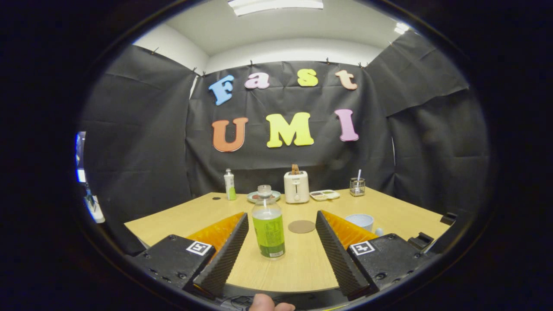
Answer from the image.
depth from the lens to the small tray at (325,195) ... 28.6 in.
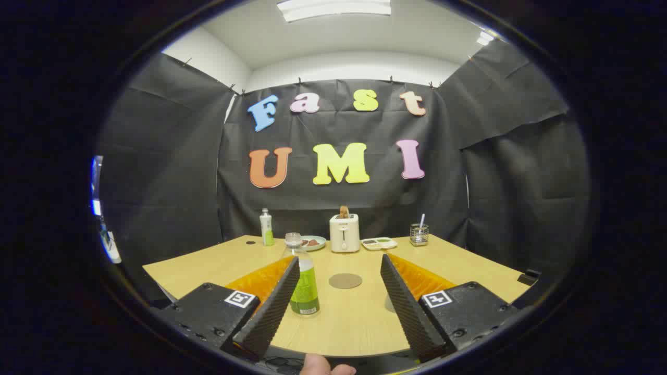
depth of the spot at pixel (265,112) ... 42.9 in.
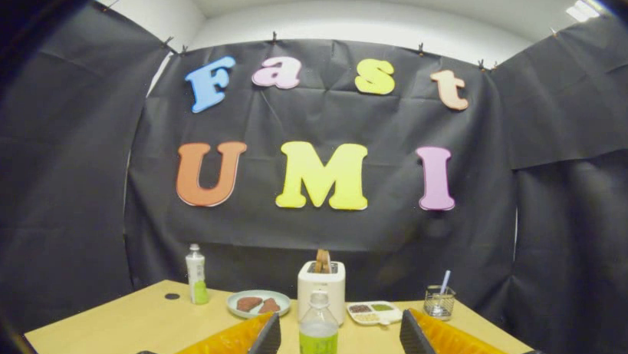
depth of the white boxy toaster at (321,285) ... 22.1 in.
